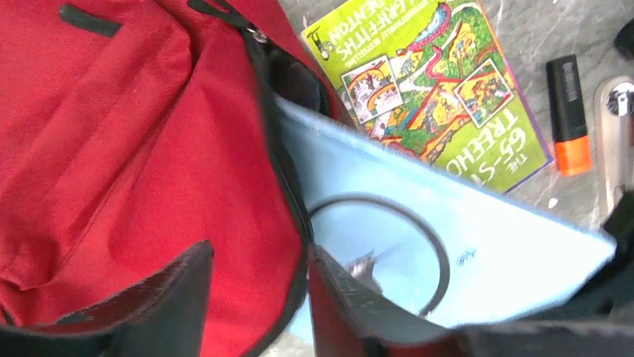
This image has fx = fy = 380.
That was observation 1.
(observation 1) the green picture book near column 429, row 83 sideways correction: right 12.3 cm
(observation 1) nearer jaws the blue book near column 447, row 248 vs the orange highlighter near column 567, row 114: the blue book
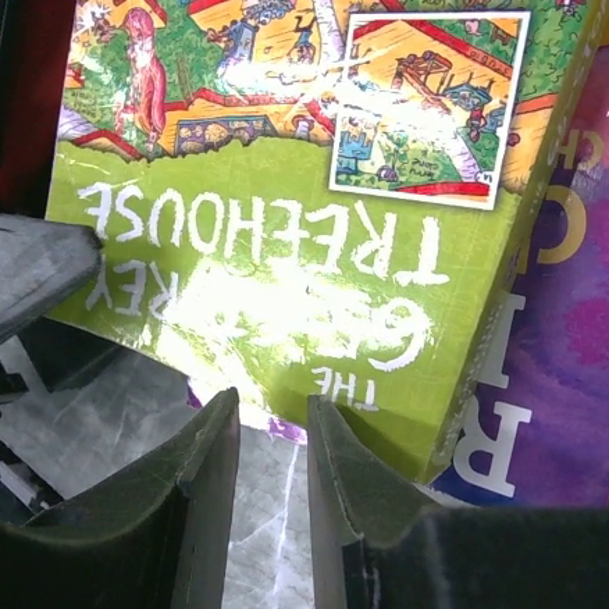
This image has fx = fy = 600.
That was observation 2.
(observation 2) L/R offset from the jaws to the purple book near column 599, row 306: right 7.6 cm
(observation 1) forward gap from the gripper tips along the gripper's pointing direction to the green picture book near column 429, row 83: 17.4 cm
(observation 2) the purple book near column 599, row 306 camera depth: 13.7 cm
